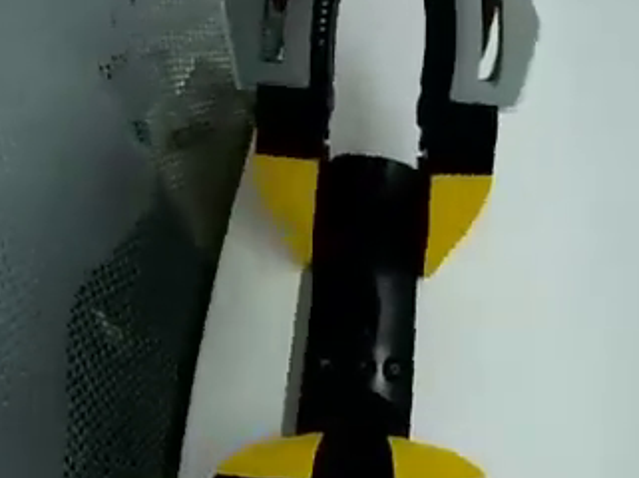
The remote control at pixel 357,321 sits 14.8 centimetres from the camera.
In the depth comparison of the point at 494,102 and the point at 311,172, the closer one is the point at 494,102.
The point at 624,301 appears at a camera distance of 16.0 centimetres.
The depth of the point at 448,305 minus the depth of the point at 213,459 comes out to 2.4 centimetres.
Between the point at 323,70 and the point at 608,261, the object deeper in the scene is the point at 608,261.
